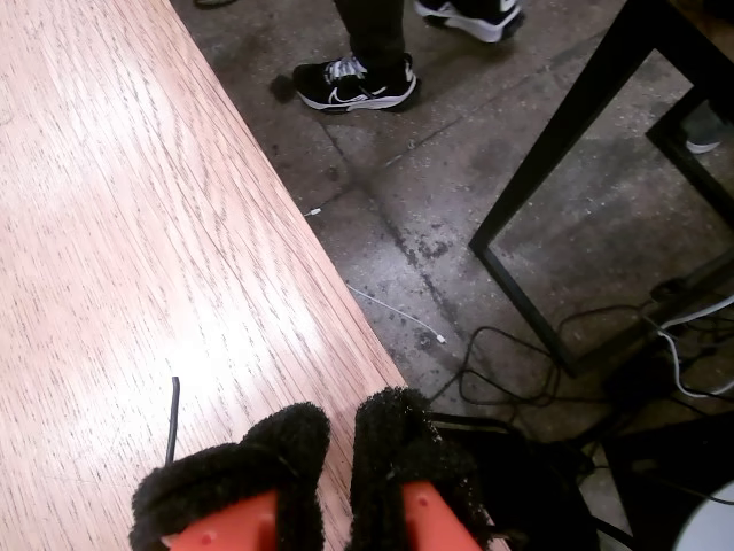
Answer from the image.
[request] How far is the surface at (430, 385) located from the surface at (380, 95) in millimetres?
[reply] 412 mm
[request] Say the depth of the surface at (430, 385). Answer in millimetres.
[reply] 538 mm
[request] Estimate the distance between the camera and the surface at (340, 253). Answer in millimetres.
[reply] 557 mm
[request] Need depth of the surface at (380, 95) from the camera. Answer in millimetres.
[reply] 554 mm
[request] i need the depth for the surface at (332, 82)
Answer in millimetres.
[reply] 554 mm
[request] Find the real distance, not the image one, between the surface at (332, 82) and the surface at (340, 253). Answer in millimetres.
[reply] 242 mm
